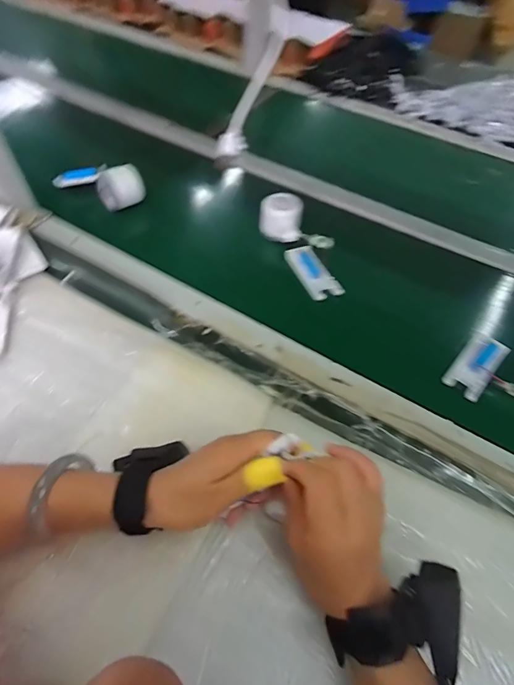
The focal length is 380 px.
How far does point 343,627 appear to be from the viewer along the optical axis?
0.281 metres

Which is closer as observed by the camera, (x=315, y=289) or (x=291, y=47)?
(x=315, y=289)

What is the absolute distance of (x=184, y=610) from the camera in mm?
325

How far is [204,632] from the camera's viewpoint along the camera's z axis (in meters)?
0.318

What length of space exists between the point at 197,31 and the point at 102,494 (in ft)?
3.870

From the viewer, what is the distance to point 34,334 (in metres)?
0.466

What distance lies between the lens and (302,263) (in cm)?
56.7

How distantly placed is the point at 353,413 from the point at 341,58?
3.092ft

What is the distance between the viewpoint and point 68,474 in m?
0.318

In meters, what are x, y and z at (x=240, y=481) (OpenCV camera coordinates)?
(-0.013, 0.107, 0.290)

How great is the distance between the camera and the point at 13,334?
0.465 m

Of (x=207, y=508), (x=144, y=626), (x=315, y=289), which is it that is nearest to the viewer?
(x=207, y=508)

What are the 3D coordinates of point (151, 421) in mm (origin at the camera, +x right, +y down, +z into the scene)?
(-115, 87, 414)

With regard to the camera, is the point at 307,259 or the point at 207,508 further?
the point at 307,259

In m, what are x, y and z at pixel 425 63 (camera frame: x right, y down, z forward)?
(0.449, -0.745, 1.012)

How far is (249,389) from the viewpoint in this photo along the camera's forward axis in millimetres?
443

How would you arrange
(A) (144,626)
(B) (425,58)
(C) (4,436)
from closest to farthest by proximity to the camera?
(A) (144,626), (C) (4,436), (B) (425,58)

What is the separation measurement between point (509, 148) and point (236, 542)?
92.6 cm

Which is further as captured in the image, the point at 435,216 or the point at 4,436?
the point at 435,216

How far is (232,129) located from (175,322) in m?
0.258

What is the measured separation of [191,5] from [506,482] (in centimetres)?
137.9

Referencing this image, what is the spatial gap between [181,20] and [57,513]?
121.4 centimetres

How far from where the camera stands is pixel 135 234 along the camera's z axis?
71.8cm
